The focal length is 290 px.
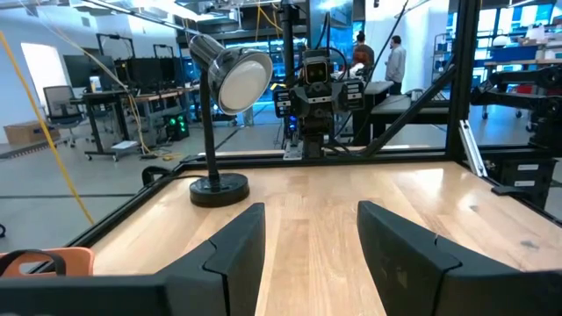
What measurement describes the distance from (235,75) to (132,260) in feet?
1.064

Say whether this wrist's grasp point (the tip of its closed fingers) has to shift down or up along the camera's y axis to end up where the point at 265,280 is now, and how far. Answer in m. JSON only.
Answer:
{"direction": "down", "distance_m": 0.130}

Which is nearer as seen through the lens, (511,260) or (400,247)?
(400,247)

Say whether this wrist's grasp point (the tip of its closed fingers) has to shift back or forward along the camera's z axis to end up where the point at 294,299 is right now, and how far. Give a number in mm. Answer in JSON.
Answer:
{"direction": "forward", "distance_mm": 212}

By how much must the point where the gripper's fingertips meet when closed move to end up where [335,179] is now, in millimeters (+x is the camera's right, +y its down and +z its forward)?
(111, 24, 548)

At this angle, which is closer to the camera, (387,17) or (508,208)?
(508,208)

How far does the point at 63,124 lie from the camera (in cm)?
432.3

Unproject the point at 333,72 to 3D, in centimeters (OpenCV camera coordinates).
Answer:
(10.7, -18.9, 60.7)

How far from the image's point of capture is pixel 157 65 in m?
4.267

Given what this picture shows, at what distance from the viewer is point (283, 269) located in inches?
14.59

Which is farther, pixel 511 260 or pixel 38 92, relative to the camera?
pixel 38 92

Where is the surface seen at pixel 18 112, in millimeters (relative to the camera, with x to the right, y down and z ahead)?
(-4364, -791, 4628)

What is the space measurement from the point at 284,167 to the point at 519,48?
458.4cm

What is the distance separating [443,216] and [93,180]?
3.759 m

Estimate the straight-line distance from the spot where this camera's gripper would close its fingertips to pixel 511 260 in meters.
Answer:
0.390

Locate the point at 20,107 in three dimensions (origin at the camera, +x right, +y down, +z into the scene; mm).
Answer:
(-4327, -879, 4635)

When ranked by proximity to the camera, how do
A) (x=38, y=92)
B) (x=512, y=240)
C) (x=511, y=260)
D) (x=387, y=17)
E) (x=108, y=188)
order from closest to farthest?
(x=511, y=260) → (x=512, y=240) → (x=108, y=188) → (x=387, y=17) → (x=38, y=92)

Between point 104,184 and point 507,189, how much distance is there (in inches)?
140.67

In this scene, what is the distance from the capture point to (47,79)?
173.13 inches

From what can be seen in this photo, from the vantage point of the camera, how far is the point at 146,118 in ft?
14.384

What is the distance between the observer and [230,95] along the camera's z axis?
485mm

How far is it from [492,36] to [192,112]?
485.9 cm

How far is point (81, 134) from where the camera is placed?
4.818 meters

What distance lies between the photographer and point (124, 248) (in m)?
0.443

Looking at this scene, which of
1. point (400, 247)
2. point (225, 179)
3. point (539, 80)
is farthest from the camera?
point (539, 80)

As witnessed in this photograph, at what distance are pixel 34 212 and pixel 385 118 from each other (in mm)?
3082

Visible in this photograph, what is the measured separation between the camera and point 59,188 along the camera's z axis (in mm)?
3102
